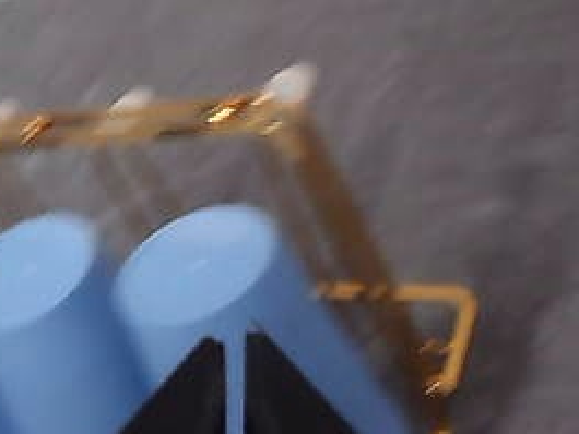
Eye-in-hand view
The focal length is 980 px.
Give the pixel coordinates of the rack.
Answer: (86, 131)
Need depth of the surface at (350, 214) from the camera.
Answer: Approximately 347 mm.
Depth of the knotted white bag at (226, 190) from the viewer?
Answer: I can't spot any knotted white bag.
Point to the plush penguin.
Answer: I can't find the plush penguin in this picture.
